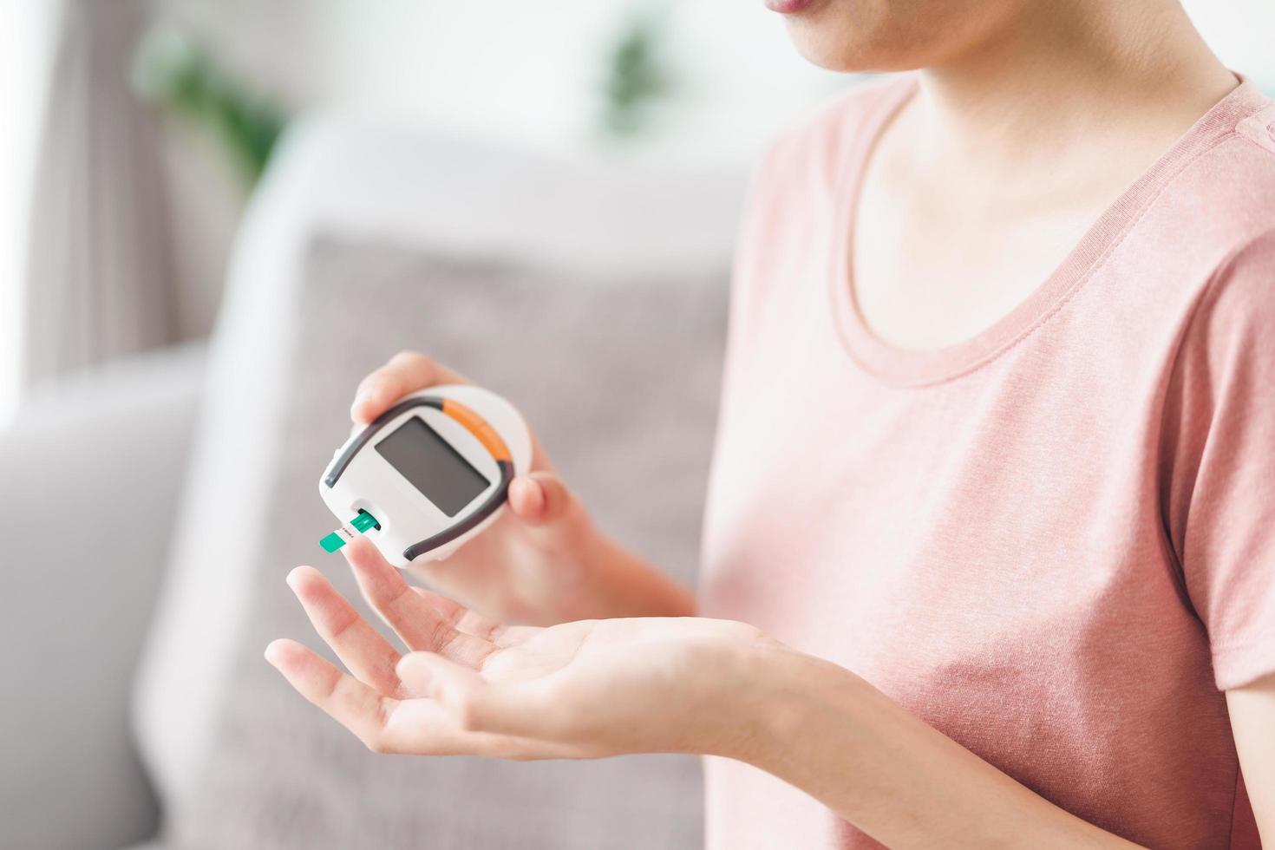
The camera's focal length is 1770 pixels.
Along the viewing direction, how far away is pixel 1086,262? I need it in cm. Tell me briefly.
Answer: The camera is 51.2 cm from pixel 1086,262.
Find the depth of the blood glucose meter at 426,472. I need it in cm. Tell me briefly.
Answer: It's 59.0 cm away.
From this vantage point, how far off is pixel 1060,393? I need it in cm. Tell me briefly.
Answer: I'd estimate 51.5 cm.
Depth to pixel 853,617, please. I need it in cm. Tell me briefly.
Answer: Its depth is about 56.6 cm.
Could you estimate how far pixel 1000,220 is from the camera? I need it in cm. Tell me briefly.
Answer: Close to 55.3 cm.
